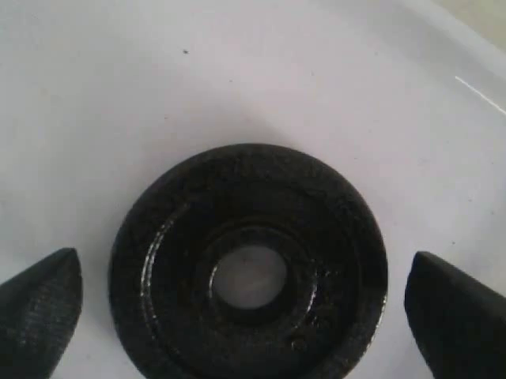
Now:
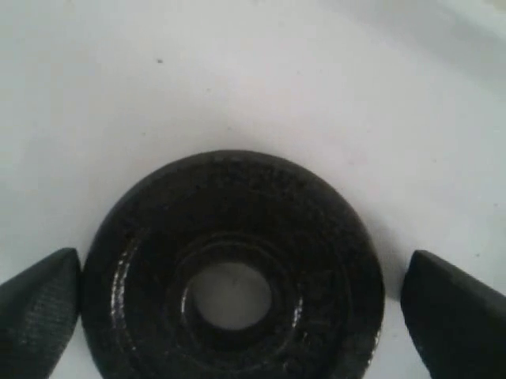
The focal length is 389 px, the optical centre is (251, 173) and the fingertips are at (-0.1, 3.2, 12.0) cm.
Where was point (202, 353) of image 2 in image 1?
[223, 329]
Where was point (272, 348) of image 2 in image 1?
[287, 327]
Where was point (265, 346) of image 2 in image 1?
[279, 325]
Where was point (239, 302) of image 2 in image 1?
[255, 284]
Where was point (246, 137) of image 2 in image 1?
[261, 130]
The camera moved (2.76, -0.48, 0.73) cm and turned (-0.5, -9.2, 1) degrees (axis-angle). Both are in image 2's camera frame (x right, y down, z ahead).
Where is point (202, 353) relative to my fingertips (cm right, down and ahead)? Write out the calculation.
Same point in image 1: (223, 329)
Lens distortion: small
Without the rotation = (223, 329) rotated by (0.5, 9.2, -1) degrees = (288, 325)
Disparity in x = 288 − 202 = 86 px
Pixels from centre = 288 − 251 = 37 px
Depth = (focal length × move right − pixels from centre × move ahead) ÷ disparity = (389 × 2.76 − 37 × 0.73) ÷ 86 = (1073.64 − 27.01) ÷ 86 = 1046.63 ÷ 86 = 12.2 cm
Right of the camera = (x − centre x) × depth ÷ focal length = (202 − 251) × 12.2 ÷ 389 = -1.5 cm
Down from the camera = (y − centre y) × depth ÷ focal length = (353 − 173) × 12.2 ÷ 389 = 5.6 cm
Offset = (right, down, depth) − fingertips = (-1.5, 5.6, 12.2) − (-0.1, 3.2, 12.0) = (-1.4, 2.4, 0.2) cm
Would the fingertips close on that exact spot? no
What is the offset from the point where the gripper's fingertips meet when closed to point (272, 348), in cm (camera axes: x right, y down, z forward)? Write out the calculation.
Same point in image 1: (287, 327)
Lens distortion: small
Without the rotation = (287, 327) rotated by (0.5, 9.2, -1) degrees = (354, 326)
Disparity in x = 354 − 272 = 82 px
Pixels from centre = 354 − 251 = 103 px
Depth = (focal length × move right − pixels from centre × move ahead) ÷ disparity = (389 × 2.76 − 103 × 0.73) ÷ 82 = (1073.64 − 75.19) ÷ 82 = 998.45 ÷ 82 = 12.2 cm
Right of the camera = (x − centre x) × depth ÷ focal length = (272 − 251) × 12.2 ÷ 389 = 0.7 cm
Down from the camera = (y − centre y) × depth ÷ focal length = (348 − 173) × 12.2 ÷ 389 = 5.5 cm
Offset = (right, down, depth) − fingertips = (0.7, 5.5, 12.2) − (-0.1, 3.2, 12.0) = (0.8, 2.3, 0.2) cm
Would the fingertips close on that exact spot? no
